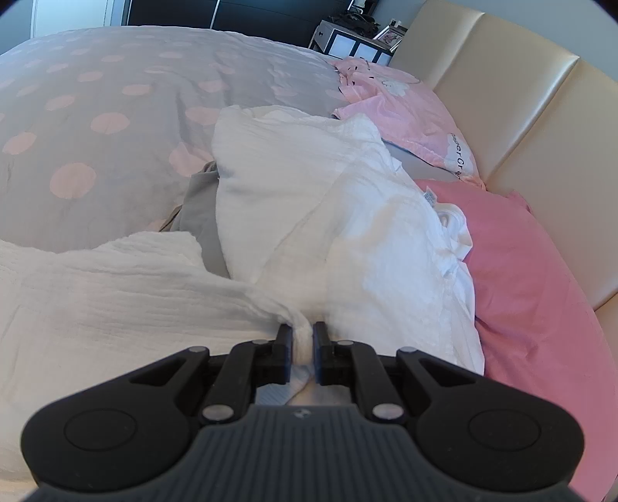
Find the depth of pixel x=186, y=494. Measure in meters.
Around 0.032 meters.
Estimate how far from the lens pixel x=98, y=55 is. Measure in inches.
Somewhere near 20.4 inches.
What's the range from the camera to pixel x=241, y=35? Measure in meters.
Approximately 0.925 meters.
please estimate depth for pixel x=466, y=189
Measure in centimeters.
Depth: 45.6 centimeters.
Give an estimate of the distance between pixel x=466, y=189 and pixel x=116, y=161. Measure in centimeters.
56.6 centimeters or so.
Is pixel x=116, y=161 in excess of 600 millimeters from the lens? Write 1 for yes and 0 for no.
0
